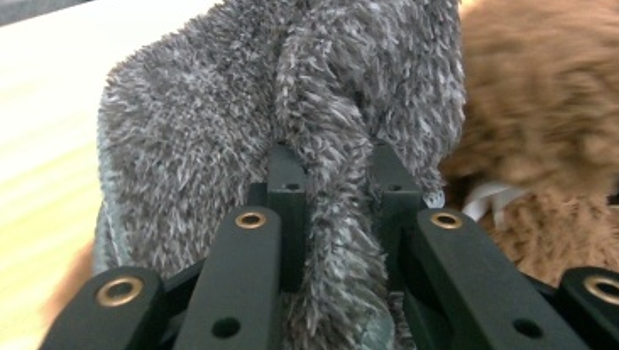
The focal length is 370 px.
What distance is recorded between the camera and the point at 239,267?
0.064 meters

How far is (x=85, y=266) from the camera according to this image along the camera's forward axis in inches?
8.71

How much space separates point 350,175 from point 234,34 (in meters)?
0.084

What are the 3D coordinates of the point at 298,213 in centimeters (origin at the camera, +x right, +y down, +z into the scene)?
(-0.3, 0.9, 8.5)

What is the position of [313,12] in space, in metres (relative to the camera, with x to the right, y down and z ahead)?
(0.001, -0.048, 0.107)

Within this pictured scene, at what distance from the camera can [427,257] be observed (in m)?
0.072

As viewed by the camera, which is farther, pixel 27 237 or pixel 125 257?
pixel 27 237

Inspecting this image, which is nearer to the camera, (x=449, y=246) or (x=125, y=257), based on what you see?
(x=449, y=246)

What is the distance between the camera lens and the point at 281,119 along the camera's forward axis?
0.328 ft

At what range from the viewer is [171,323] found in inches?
2.60

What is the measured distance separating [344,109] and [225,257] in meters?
0.052

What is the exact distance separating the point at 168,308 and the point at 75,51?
331 mm

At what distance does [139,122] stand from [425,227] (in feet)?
0.346

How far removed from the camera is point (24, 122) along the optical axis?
0.269m

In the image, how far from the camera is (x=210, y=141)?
126 mm

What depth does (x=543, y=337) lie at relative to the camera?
0.050 meters

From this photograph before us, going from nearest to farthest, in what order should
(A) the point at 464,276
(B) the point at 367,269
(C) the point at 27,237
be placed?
1. (A) the point at 464,276
2. (B) the point at 367,269
3. (C) the point at 27,237
